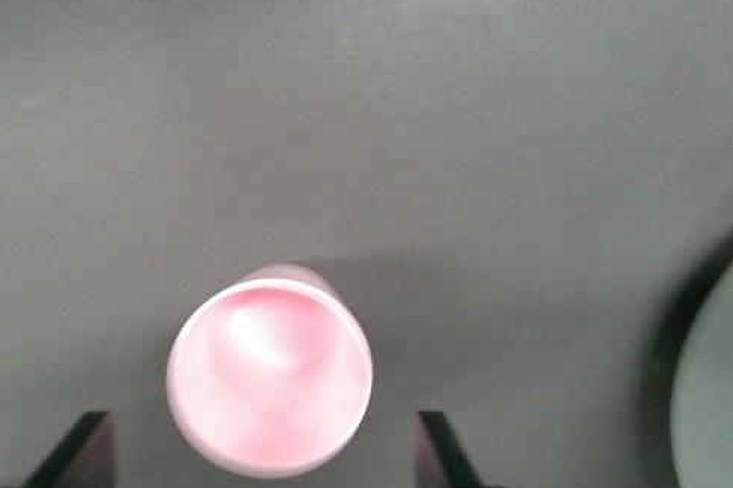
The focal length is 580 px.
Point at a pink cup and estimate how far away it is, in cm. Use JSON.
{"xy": [268, 367], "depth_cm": 29.8}
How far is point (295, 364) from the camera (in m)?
0.301
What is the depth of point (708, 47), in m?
0.280
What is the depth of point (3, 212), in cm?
30.8
